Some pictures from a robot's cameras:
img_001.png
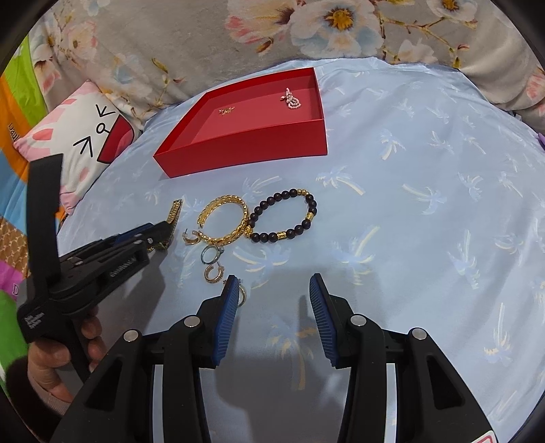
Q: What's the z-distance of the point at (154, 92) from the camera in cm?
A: 46.6
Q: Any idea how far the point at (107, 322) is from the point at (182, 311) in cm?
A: 12.0
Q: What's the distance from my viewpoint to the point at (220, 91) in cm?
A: 38.0
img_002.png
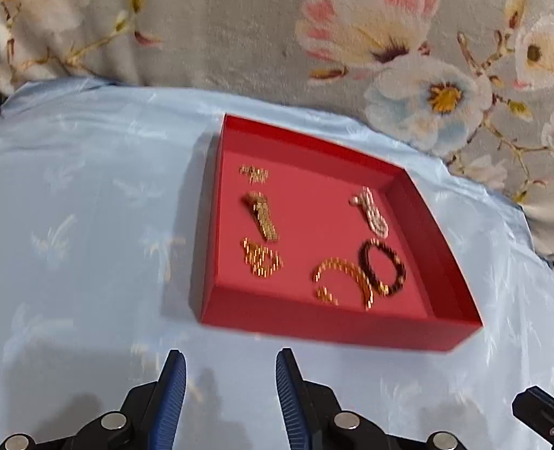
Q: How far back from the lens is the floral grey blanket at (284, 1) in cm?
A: 36.2
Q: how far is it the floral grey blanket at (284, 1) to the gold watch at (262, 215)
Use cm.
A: 29.0
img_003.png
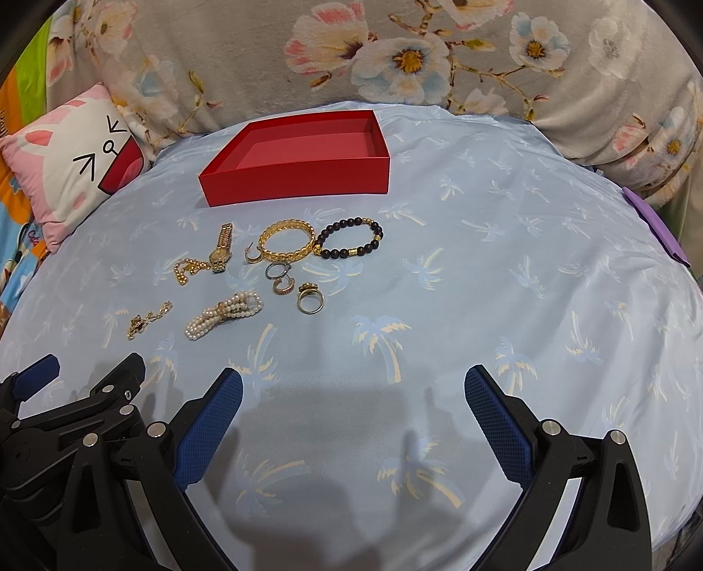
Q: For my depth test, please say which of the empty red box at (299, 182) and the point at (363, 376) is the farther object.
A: empty red box at (299, 182)
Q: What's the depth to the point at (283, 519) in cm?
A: 10.7
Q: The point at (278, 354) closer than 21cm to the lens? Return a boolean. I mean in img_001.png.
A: true
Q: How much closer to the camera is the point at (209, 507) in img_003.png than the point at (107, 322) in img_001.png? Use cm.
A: 6.5
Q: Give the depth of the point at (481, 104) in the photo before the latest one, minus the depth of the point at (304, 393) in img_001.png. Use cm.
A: 35.7
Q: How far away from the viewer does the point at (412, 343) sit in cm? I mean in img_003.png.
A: 18.6
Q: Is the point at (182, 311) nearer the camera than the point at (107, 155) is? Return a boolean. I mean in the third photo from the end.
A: true
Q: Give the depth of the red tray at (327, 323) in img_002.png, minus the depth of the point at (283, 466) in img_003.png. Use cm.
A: 8.5
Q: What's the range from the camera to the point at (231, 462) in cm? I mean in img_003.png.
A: 12.9
